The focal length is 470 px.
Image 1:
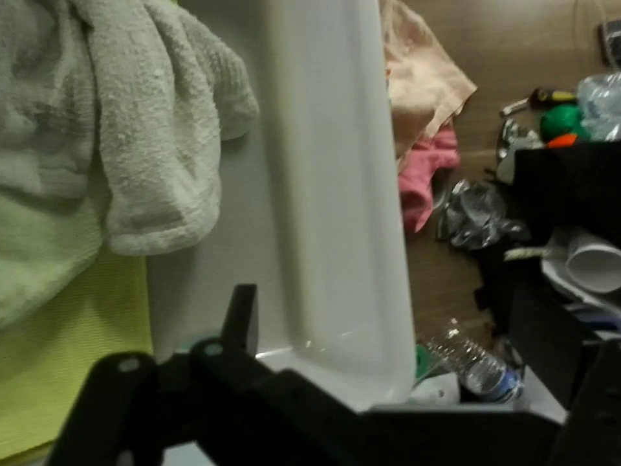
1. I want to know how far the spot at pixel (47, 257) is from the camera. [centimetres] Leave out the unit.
23.3
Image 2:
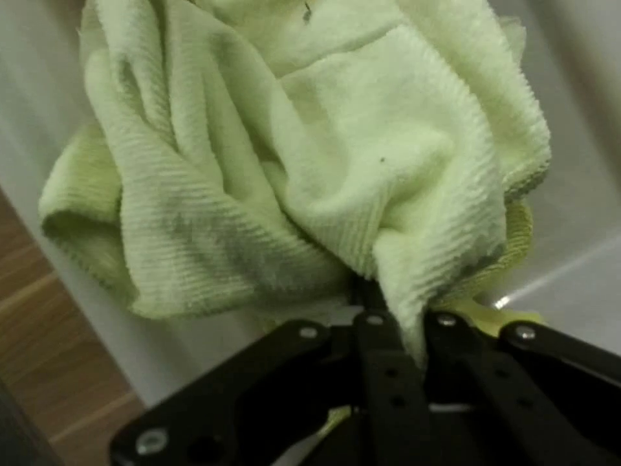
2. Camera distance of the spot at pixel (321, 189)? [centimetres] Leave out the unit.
14.6
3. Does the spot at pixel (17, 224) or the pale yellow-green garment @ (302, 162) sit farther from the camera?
spot at pixel (17, 224)
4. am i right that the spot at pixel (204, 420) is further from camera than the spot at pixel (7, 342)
no
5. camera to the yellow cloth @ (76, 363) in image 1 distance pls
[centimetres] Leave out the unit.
25.8
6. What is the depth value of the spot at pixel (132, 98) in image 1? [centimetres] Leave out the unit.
22.5
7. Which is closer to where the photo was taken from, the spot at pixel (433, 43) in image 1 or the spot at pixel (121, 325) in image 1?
spot at pixel (121, 325) in image 1
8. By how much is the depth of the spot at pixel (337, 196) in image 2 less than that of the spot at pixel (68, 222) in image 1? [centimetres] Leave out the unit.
9.3
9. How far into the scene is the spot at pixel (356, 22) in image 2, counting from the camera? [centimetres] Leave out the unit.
15.1
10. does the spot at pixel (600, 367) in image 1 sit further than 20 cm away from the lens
no
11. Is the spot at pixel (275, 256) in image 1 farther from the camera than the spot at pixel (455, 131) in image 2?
yes
